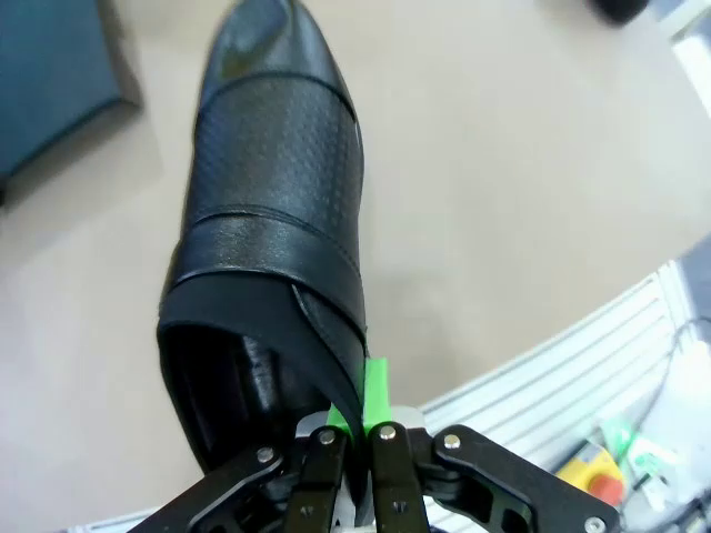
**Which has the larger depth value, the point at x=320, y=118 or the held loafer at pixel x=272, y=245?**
The point at x=320, y=118 lies farther out.

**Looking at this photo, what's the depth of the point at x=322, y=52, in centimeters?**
That's 15.0 centimeters.

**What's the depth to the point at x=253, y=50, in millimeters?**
147 millimeters from the camera.

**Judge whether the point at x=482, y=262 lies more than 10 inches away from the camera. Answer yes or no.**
yes

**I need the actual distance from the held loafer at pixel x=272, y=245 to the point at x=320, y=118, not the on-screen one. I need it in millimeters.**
It comes to 56 millimeters.

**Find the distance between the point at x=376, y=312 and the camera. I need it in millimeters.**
About 334 millimeters.

